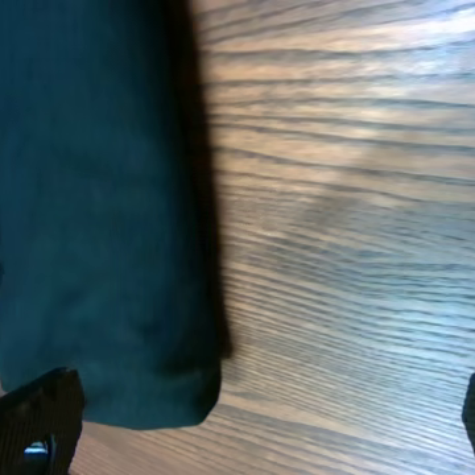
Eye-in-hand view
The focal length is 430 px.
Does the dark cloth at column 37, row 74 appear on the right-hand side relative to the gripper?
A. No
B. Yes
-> A. No
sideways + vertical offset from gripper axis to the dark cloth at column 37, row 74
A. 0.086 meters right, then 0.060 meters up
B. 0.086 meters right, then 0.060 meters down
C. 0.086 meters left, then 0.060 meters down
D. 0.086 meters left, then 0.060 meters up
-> D. 0.086 meters left, then 0.060 meters up
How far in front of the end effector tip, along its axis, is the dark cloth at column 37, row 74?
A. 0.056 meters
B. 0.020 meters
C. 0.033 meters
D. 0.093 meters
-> D. 0.093 meters
